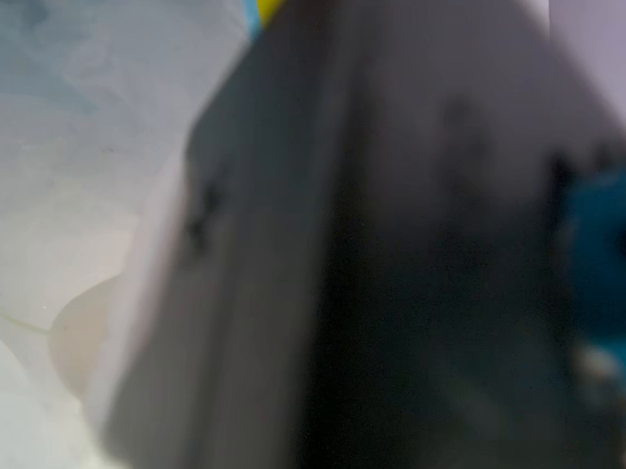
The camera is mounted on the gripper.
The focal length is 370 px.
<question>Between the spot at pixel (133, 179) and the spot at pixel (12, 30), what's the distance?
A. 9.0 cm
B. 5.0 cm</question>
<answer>A</answer>
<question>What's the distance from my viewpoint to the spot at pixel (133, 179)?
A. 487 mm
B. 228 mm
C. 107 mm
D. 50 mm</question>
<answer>B</answer>
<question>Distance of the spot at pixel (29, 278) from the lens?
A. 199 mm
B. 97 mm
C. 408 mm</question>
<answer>A</answer>
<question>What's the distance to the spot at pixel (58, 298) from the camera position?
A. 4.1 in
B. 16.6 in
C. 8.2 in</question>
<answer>C</answer>
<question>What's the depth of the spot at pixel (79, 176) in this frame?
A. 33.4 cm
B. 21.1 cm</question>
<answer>B</answer>
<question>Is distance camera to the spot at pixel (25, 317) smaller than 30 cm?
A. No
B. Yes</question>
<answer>B</answer>
